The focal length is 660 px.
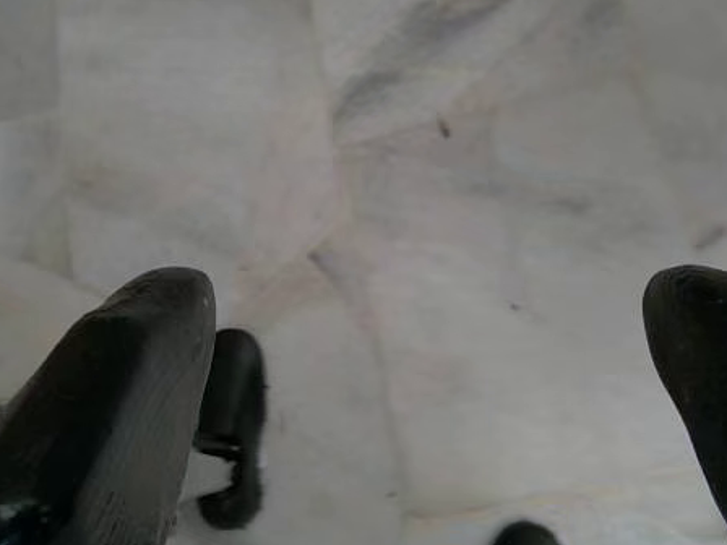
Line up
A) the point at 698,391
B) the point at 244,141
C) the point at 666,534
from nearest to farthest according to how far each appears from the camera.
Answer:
the point at 698,391 < the point at 666,534 < the point at 244,141

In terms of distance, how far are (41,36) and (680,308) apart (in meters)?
0.925

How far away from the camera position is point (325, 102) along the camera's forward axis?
729 millimetres

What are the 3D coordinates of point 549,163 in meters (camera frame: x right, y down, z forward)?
(0.191, -0.114, 0.685)

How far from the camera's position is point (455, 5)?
0.727 metres

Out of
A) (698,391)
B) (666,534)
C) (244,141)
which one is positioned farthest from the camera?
(244,141)

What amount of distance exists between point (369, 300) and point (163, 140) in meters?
0.312

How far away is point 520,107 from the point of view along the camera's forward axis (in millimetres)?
698

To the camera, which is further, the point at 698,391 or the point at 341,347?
the point at 341,347

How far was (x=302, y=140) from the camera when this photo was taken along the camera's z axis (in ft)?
2.380

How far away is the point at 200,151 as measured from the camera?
744mm

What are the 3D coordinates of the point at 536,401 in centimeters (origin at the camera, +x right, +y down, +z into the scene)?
(16.6, 12.3, 65.1)

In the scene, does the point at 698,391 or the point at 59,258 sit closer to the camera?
the point at 698,391

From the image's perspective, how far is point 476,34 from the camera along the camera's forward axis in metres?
0.719

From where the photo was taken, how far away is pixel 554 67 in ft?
2.306

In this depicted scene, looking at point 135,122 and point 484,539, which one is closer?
point 484,539

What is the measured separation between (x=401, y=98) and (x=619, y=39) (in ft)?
0.791

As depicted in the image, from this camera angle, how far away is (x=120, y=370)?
0.066 meters

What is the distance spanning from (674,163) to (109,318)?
70.7 centimetres

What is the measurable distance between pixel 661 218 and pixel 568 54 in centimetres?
19.8

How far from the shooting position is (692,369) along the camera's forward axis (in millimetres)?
90

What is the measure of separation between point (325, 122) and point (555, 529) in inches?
18.50

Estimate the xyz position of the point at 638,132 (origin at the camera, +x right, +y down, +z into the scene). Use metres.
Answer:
(0.284, -0.146, 0.687)
